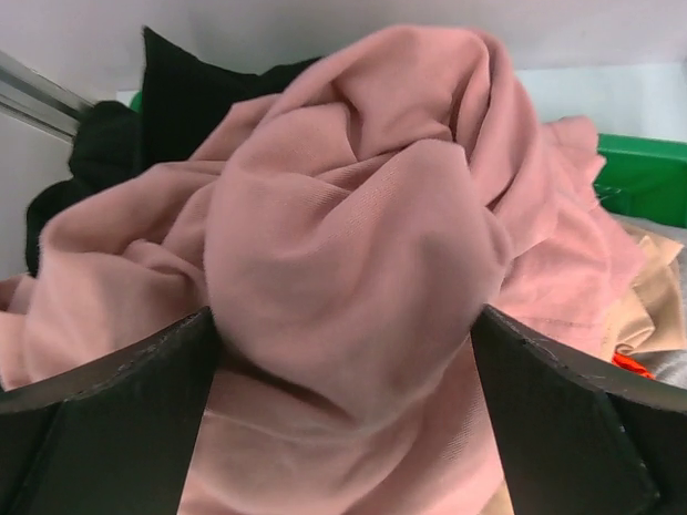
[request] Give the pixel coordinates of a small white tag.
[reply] not in the image
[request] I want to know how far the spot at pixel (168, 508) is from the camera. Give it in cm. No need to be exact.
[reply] 11
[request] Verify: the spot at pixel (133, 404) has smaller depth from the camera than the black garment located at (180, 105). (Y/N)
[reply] Y
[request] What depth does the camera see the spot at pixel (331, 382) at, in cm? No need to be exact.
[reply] 12
